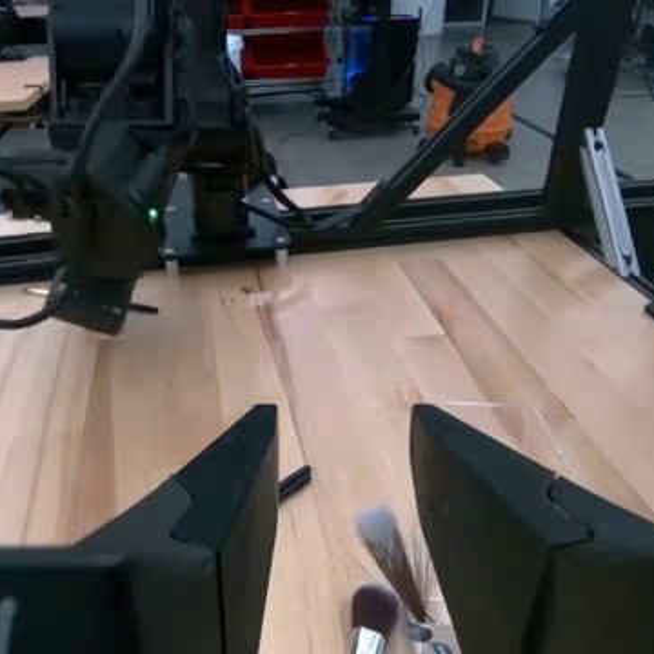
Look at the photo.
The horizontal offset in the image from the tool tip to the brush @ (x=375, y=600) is 0.028 meters to the right.
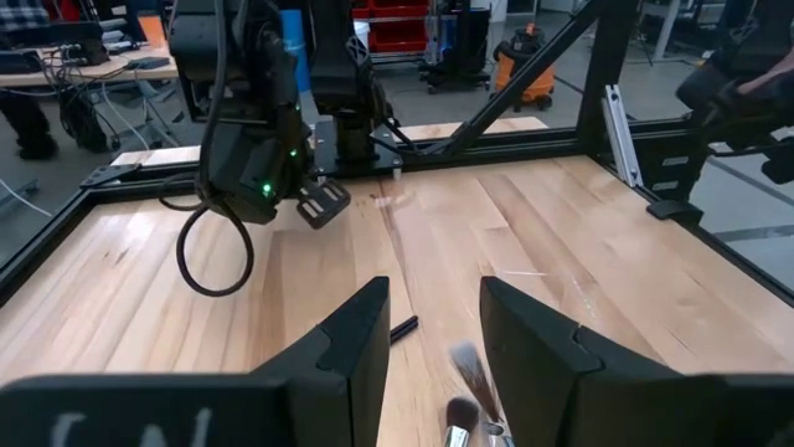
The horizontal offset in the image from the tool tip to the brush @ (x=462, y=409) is 0.032 meters to the right.
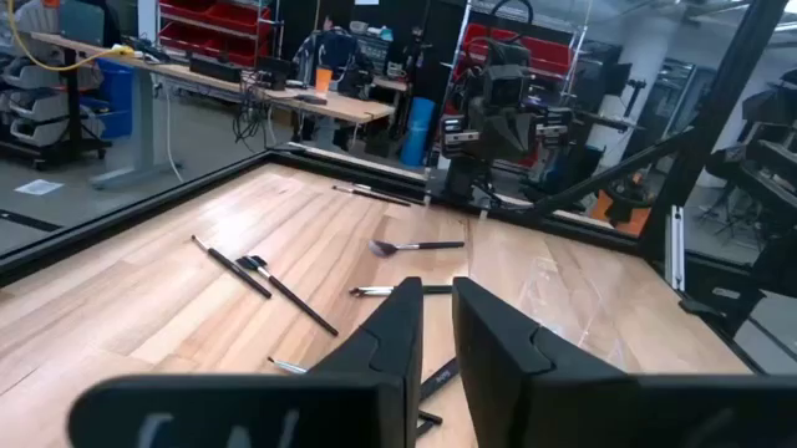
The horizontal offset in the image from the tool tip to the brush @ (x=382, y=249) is 0.037 meters to the left.
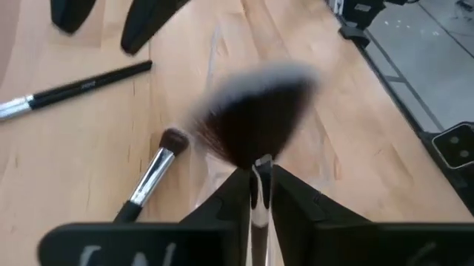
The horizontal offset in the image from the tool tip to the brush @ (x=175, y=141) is 0.063 meters to the left.
